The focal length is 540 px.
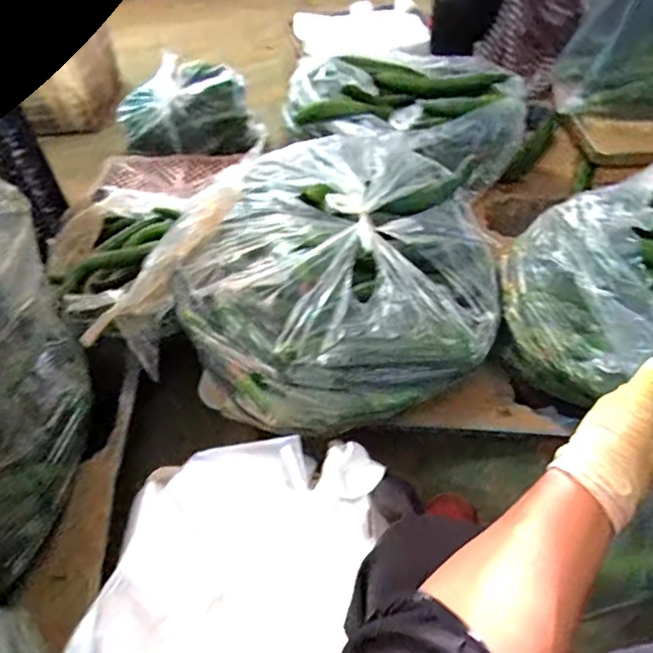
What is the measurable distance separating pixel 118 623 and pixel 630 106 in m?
1.399

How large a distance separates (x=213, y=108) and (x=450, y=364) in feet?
3.181

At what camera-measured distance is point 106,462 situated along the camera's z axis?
2.625ft

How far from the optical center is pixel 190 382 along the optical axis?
86.5 cm

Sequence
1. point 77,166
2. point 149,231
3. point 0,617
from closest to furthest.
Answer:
1. point 0,617
2. point 149,231
3. point 77,166

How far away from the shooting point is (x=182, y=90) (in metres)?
1.322

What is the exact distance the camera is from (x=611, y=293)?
2.194 feet

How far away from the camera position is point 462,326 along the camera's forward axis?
69.9 centimetres

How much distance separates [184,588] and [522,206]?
39.12 inches

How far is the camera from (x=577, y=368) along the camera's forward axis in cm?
72.7

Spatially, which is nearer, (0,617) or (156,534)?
(0,617)

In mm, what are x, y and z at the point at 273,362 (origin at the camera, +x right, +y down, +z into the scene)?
(-65, 44, 662)

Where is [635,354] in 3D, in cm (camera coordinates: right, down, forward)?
(38.8, 3.5, 67.6)

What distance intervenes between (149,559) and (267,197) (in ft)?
1.642

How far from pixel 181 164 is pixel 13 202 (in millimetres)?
663

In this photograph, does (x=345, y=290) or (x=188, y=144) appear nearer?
(x=345, y=290)

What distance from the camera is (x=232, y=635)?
2.177ft

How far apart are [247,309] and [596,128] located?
1.027 metres

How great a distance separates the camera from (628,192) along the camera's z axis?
2.527 ft

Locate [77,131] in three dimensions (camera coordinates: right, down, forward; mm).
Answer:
(-799, -625, 1725)

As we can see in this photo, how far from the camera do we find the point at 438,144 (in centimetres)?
103.9

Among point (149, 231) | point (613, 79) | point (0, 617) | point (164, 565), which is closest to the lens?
point (0, 617)

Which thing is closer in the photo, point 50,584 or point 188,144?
point 50,584
